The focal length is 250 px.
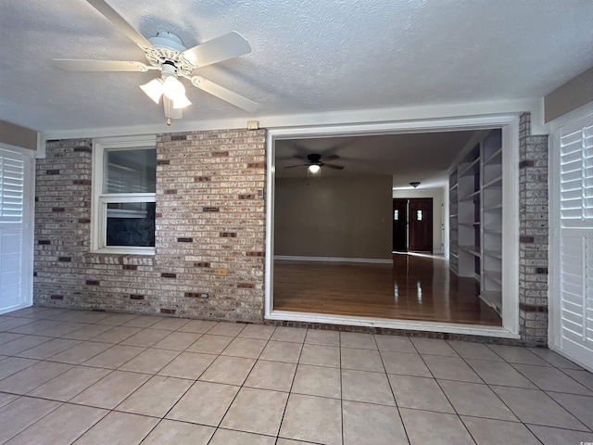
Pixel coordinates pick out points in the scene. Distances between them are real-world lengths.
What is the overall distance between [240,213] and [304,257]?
15.7 ft

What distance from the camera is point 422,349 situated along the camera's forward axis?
2.28 metres

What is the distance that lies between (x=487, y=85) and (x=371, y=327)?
2410mm

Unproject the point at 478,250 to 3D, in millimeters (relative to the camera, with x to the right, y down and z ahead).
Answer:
(3009, 467, 4188)

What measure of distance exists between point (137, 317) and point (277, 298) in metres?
1.66

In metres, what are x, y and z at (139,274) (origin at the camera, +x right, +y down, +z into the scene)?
(-1.88, 0.63, 3.03)

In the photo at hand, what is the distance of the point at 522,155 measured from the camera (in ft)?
7.77

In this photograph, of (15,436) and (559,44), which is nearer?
(15,436)

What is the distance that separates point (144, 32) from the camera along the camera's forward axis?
5.00ft

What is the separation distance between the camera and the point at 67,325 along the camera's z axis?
8.80ft

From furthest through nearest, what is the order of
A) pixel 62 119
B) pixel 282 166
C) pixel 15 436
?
pixel 282 166
pixel 62 119
pixel 15 436

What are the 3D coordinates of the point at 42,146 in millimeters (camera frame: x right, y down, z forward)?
(-3286, -988, 3273)

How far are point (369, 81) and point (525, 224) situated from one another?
6.36 feet

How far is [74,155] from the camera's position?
3.23m

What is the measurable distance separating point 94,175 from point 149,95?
2.30m

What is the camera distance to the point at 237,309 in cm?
281

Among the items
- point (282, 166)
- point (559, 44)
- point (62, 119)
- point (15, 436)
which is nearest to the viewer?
point (15, 436)

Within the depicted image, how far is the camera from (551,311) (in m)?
2.24

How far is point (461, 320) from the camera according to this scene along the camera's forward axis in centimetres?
265

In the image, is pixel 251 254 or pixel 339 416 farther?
pixel 251 254

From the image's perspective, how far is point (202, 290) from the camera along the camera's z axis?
2881mm

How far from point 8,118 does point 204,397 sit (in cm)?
372

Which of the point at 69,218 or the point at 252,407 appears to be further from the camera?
the point at 69,218
